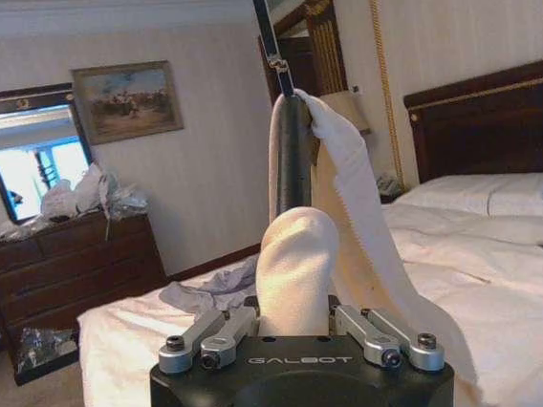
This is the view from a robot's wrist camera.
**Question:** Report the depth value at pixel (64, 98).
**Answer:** Close to 302.1 cm.

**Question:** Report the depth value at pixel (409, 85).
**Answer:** Close to 242.8 cm.

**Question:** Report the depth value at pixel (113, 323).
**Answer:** Close to 130.3 cm.

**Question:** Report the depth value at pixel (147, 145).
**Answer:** Close to 339.1 cm.

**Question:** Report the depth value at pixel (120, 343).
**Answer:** Close to 115.5 cm.

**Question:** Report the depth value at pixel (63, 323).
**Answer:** Close to 265.7 cm.

